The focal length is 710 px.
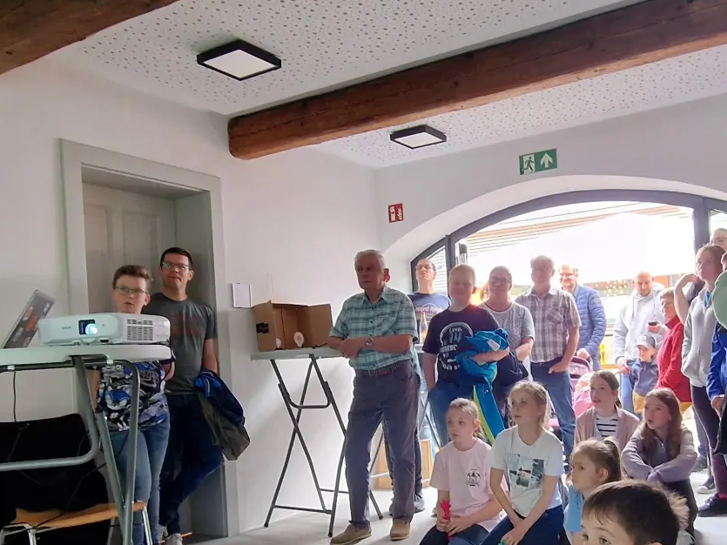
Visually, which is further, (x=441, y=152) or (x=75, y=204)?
(x=441, y=152)

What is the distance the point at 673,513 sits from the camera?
4.08ft

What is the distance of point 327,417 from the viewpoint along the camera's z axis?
4.66m

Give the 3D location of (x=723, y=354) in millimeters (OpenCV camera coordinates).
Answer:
(1632, 372, 3115)

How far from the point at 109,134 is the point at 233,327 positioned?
3.87 ft

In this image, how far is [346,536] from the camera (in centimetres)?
345

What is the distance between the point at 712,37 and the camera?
9.45ft

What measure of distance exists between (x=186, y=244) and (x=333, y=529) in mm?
1765

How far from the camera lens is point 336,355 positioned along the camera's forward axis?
3.70 m

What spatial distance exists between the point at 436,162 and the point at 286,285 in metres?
1.53

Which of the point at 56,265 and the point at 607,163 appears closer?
the point at 56,265

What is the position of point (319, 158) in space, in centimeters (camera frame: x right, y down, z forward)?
(-28, -76, 493)

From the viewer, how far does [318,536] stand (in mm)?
3643

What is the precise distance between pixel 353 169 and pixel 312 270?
95 cm

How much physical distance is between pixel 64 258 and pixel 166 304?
0.56 m

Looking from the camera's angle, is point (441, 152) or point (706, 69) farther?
point (441, 152)

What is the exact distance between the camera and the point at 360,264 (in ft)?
12.3

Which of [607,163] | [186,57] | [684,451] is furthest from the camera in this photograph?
[607,163]

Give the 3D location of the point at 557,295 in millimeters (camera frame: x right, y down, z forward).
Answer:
(1198, 144, 4326)

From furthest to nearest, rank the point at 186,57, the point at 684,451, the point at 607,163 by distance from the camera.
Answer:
the point at 607,163
the point at 186,57
the point at 684,451

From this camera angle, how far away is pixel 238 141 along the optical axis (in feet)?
13.7

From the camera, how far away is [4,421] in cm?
292

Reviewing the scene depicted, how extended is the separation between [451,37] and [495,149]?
6.01ft
